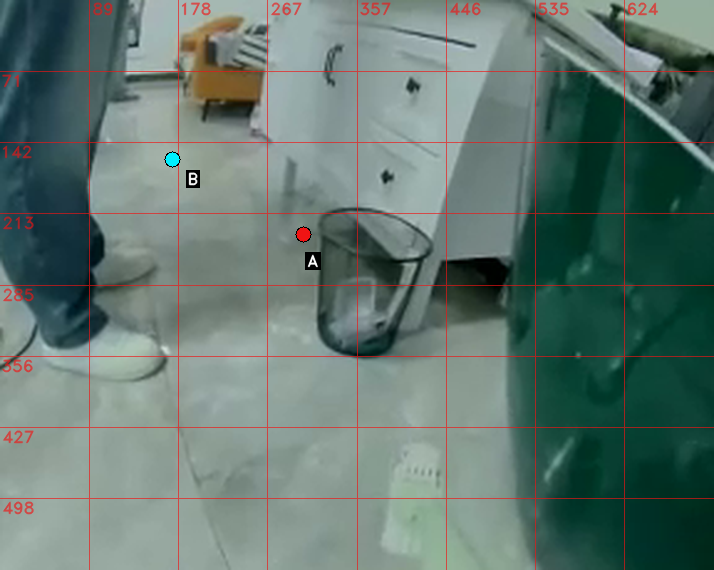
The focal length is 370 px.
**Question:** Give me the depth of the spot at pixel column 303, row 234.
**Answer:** Looks like 1364 mm.

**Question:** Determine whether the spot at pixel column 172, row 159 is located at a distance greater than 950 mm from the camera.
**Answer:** yes

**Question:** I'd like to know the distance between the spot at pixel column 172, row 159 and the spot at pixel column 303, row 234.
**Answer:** roughly 1026 mm

